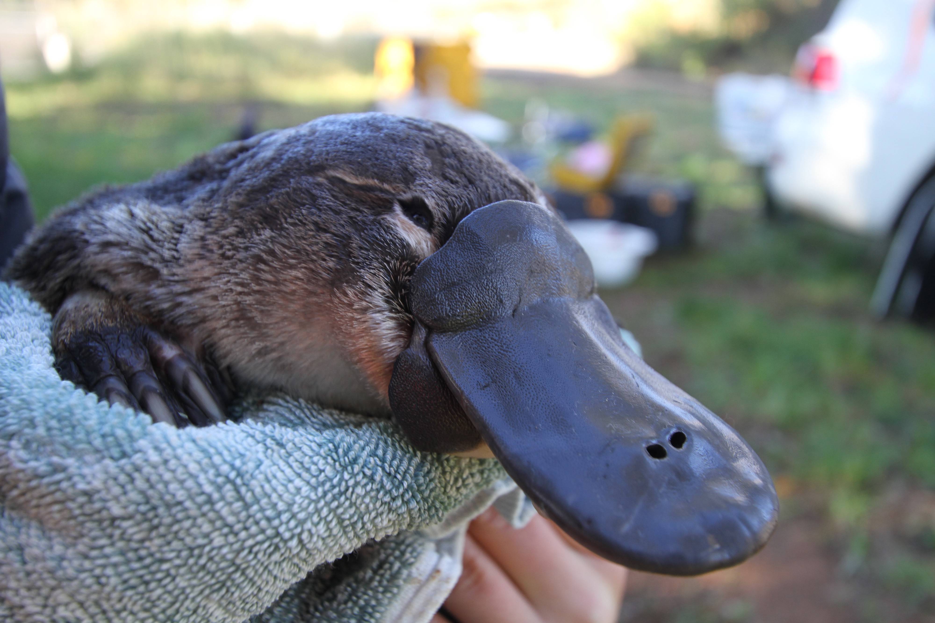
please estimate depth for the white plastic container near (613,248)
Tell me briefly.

The camera is 2.87 meters from the white plastic container near (613,248).

